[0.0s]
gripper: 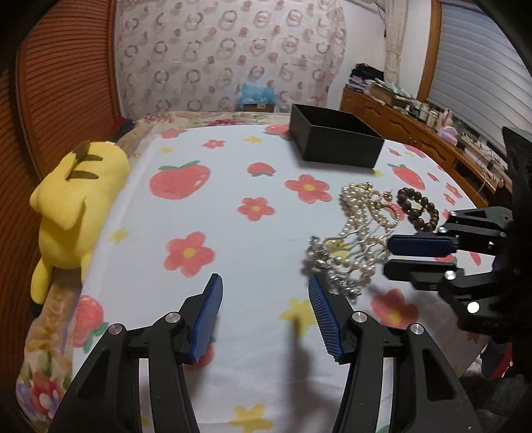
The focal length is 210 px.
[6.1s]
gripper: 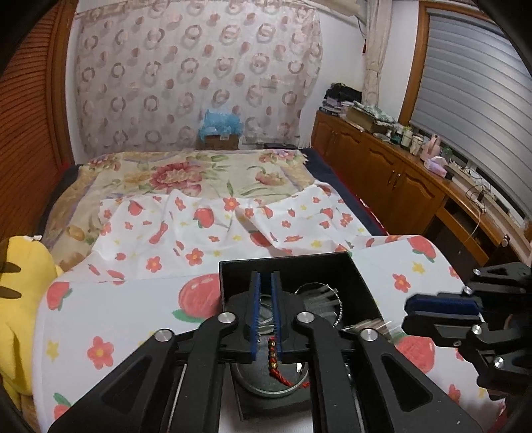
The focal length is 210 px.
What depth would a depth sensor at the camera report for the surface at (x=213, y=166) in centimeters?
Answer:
100.5 cm
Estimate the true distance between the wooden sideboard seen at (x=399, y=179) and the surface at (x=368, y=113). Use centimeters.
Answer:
57.7 cm
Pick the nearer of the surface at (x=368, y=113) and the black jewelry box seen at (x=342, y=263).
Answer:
the black jewelry box seen at (x=342, y=263)
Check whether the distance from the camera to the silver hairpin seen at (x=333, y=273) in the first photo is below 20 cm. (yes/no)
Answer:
yes
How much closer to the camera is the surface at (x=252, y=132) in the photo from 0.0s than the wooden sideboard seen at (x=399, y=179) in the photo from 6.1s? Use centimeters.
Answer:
81.3 cm
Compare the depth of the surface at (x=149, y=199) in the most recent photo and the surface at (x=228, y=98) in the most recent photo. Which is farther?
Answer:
the surface at (x=228, y=98) in the most recent photo
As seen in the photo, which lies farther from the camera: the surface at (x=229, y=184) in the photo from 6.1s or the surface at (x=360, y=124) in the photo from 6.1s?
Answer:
the surface at (x=360, y=124) in the photo from 6.1s
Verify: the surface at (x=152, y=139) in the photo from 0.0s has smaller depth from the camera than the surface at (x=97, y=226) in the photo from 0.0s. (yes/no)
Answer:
no
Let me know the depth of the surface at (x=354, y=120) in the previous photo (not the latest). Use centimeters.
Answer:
33.5 cm
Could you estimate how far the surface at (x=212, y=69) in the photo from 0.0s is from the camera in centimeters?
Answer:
149.4 cm
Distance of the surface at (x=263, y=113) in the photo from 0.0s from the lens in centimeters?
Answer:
127.2 cm
